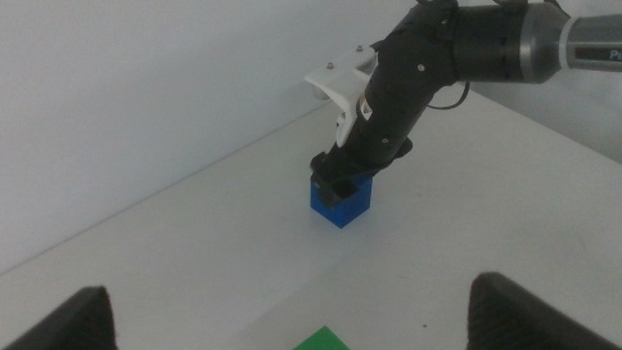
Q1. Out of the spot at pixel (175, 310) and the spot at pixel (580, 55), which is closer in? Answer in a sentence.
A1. Between the spot at pixel (175, 310) and the spot at pixel (580, 55), the lens is nearest to the spot at pixel (580, 55).

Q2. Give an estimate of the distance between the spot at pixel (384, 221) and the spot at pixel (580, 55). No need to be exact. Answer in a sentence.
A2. Measured point to point, the spot at pixel (384, 221) and the spot at pixel (580, 55) are 33 centimeters apart.

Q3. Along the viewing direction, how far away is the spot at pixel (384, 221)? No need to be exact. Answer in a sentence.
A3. Relative to the camera, the spot at pixel (384, 221) sits at a depth of 69 centimeters.

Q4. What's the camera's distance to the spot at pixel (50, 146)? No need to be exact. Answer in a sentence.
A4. Measured from the camera, the spot at pixel (50, 146) is 59 centimeters away.

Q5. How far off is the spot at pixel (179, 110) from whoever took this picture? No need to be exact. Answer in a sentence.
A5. The spot at pixel (179, 110) appears at a camera distance of 67 centimeters.

